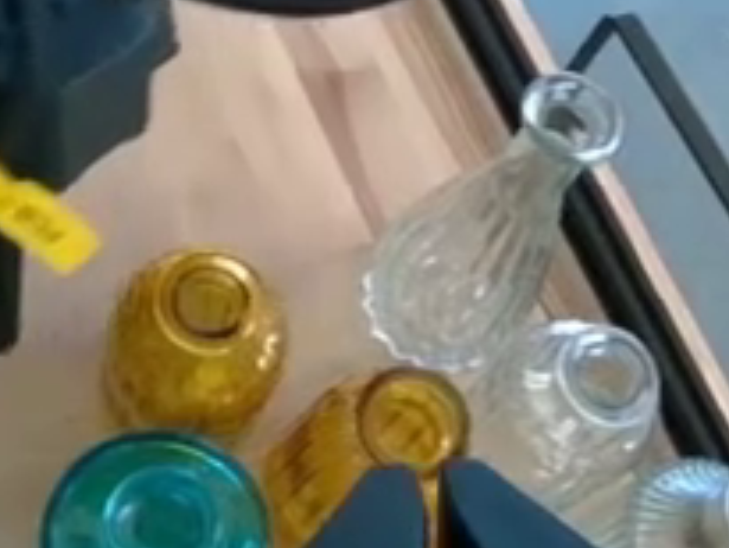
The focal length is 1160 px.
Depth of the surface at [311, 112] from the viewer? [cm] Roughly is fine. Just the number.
58
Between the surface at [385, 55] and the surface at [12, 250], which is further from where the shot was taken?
surface at [385, 55]
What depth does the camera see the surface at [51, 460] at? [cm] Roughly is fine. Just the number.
43
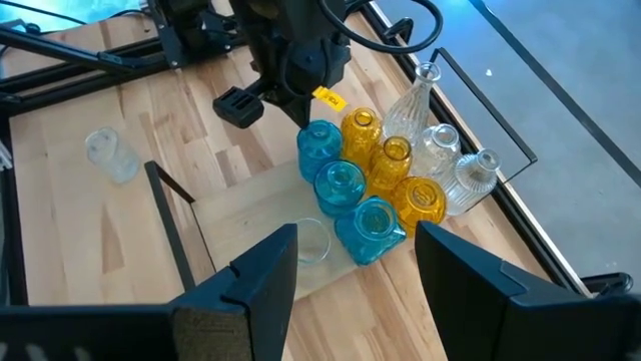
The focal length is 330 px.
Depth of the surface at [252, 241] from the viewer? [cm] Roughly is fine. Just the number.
47
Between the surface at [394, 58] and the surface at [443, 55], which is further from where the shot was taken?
surface at [394, 58]
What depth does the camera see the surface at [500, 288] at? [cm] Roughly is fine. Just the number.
6
